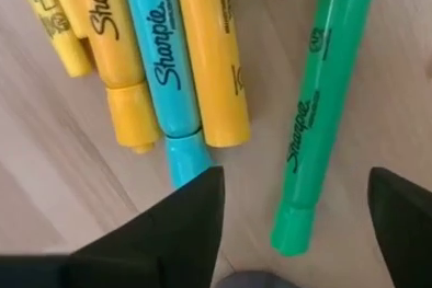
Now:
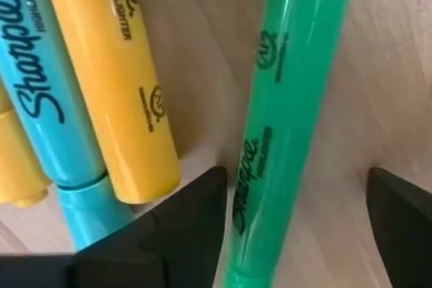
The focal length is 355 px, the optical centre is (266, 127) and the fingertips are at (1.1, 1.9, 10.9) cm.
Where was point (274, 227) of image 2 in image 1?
[316, 171]
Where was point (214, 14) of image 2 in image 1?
[277, 18]
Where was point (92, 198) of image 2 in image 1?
[189, 145]
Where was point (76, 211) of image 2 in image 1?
[177, 154]
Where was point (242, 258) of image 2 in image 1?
[293, 193]
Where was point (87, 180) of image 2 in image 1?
[187, 132]
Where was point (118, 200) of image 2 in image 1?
[207, 147]
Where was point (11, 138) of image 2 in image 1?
[141, 101]
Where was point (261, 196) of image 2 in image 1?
[310, 143]
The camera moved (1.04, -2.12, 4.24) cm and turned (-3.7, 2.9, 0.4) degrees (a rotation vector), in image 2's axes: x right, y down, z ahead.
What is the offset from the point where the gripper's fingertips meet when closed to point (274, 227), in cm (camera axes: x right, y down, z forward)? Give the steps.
Match in image 1: (316, 171)
Lens distortion: small
Corrected for the turn = (316, 171) rotated by (3.7, -2.9, -0.4) degrees = (298, 147)
Parallax in y = 147 - 227 = -80 px
Pixels from centre = 147 - 127 = 20 px
Depth = (focal length * move down - pixels from centre * move ahead) / parallax = (355 * (-2.12) - 20 * 4.24) / (-80) = (-752.6 - 84.8) / (-80) = -837.4 / (-80) = 10.5 cm
Right of the camera = (x - centre x) * depth / focal length = (274 - 266) * 10.5 / 355 = 0.2 cm
Down from the camera = (y - centre y) * depth / focal length = (227 - 127) * 10.5 / 355 = 3.0 cm
From the fingertips = (right, down, depth) - fingertips = (0.2, 3.0, 10.5) - (1.1, 1.9, 10.9) = (-0.9, 1.1, -0.4) cm
If I closed now, would that point be between the fingertips? yes
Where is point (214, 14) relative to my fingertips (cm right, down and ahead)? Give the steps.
Match in image 1: (277, 18)
Lens distortion: small
Corrected for the turn = (277, 18) rotated by (3.7, -2.9, -0.4) degrees = (258, -8)
Parallax in x = 258 - 214 = 44 px
Pixels from centre = 258 - 266 = -8 px
Depth = (focal length * move right - pixels from centre * move ahead) / parallax = (355 * 1.04 - (-8) * 4.24) / 44 = (369.2 - (-33.92)) / 44 = 403.12 / 44 = 9.2 cm
Right of the camera = (x - centre x) * depth / focal length = (214 - 266) * 9.2 / 355 = -1.3 cm
Down from the camera = (y - centre y) * depth / focal length = (14 - 127) * 9.2 / 355 = -2.9 cm
From the fingertips = (right, down, depth) - fingertips = (-1.3, -2.9, 9.2) - (1.1, 1.9, 10.9) = (-2.4, -4.8, -1.7) cm
If I closed now, would that point be between the fingertips? no
